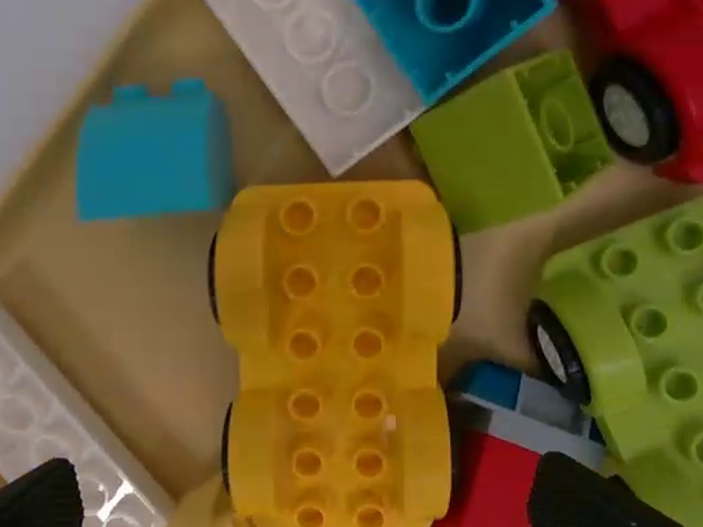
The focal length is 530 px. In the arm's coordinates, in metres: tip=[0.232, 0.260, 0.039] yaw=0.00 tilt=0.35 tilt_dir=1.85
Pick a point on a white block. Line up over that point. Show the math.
White block: at (49, 438)
Spot straight below the gripper: (320, 413)
Offset right in the image ~ -0.085 m
Offset up in the image ~ -0.018 m
Image right, in the arm's axes = (cos(yaw), sin(yaw)) = (cos(0.00), sin(0.00)) = (1.000, 0.000)
Image up, in the arm's axes = (-sin(yaw), cos(yaw)) = (0.000, 1.000)
Move = offset right * image right + offset up * image up = -0.085 * (1.000, 0.000) + (-0.018) * (0.000, 1.000) = (-0.085, -0.018) m
Target = tip + move = (0.232, 0.260) + (-0.085, -0.018) = (0.147, 0.242) m
Length of the move = sqrt((-0.085)**2 + (-0.018)**2) = 0.087 m
Lined up before the move (within 0.02 m)? 0.087 >= 0.02, so no
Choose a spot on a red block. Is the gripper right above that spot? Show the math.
Red block: at (496, 499)
Spot straight below the gripper: (320, 413)
Offset right in the image ~ 0.046 m
Offset up in the image ~ -0.026 m
Image right, in the arm's axes = (cos(yaw), sin(yaw)) = (cos(0.00), sin(0.00)) = (1.000, 0.000)
Image up, in the arm's axes = (-sin(yaw), cos(yaw)) = (0.000, 1.000)
Move = offset right * image right + offset up * image up = 0.046 * (1.000, 0.000) + (-0.026) * (0.000, 1.000) = (0.046, -0.026) m
Target = tip + move = (0.232, 0.260) + (0.046, -0.026) = (0.278, 0.234) m
Length of the move = sqrt(0.046**2 + (-0.026)**2) = 0.053 m
Lined up (within 0.02 m)? 0.053 >= 0.02, so no
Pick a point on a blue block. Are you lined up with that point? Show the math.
Blue block: at (154, 156)
Spot straight below the gripper: (320, 413)
Offset right in the image ~ -0.041 m
Offset up in the image ~ 0.063 m
Image right, in the arm's axes = (cos(yaw), sin(yaw)) = (cos(0.00), sin(0.00)) = (1.000, 0.000)
Image up, in the arm's axes = (-sin(yaw), cos(yaw)) = (0.000, 1.000)
Move = offset right * image right + offset up * image up = -0.041 * (1.000, 0.000) + 0.063 * (0.000, 1.000) = (-0.041, 0.063) m
Target = tip + move = (0.232, 0.260) + (-0.041, 0.063) = (0.191, 0.323) m
Length of the move = sqrt((-0.041)**2 + 0.063**2) = 0.075 m
Lined up (within 0.02 m)? 0.075 >= 0.02, so no
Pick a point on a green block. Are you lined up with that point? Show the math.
Green block: at (510, 146)
Spot straight below the gripper: (320, 413)
Offset right in the image ~ 0.043 m
Offset up in the image ~ 0.064 m
Image right, in the arm's axes = (cos(yaw), sin(yaw)) = (cos(0.00), sin(0.00)) = (1.000, 0.000)
Image up, in the arm's axes = (-sin(yaw), cos(yaw)) = (0.000, 1.000)
Move = offset right * image right + offset up * image up = 0.043 * (1.000, 0.000) + 0.064 * (0.000, 1.000) = (0.043, 0.064) m
Target = tip + move = (0.232, 0.260) + (0.043, 0.064) = (0.275, 0.324) m
Length of the move = sqrt(0.043**2 + 0.064**2) = 0.077 m
Lined up (within 0.02 m)? 0.077 >= 0.02, so no
